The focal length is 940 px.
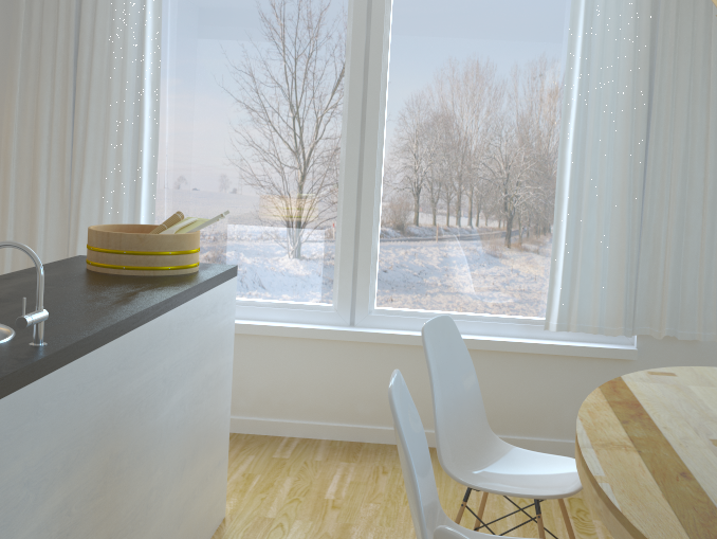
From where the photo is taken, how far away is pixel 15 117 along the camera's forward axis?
4.53 metres

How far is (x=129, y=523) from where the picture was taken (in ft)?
8.33

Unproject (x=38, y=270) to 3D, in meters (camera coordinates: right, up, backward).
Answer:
(-0.67, 0.00, -2.01)

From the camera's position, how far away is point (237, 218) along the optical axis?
183 inches

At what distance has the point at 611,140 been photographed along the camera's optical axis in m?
4.23

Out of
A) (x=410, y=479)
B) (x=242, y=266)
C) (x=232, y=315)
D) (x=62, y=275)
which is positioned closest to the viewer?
(x=410, y=479)

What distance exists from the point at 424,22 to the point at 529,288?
1.38m

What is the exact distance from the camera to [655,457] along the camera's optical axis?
7.13ft

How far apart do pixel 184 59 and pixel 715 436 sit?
318 cm

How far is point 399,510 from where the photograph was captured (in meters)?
3.76

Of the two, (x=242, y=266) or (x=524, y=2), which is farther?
(x=242, y=266)

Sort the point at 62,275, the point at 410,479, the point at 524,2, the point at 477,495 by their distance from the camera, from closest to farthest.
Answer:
the point at 410,479 < the point at 62,275 < the point at 477,495 < the point at 524,2

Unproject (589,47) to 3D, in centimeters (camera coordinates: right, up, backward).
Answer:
(108, 104, -426)

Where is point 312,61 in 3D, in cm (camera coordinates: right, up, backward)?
(-22, 101, -452)

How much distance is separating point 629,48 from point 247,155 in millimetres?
1892

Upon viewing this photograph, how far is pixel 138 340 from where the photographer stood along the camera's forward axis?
2.48 meters

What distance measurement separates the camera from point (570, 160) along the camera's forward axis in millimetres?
4273

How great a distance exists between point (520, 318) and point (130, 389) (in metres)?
2.49

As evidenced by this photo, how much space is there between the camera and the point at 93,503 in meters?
2.27

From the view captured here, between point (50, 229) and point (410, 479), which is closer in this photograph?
point (410, 479)

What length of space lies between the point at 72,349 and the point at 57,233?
267 centimetres

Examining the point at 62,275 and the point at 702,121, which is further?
the point at 702,121

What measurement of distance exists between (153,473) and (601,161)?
99.0 inches
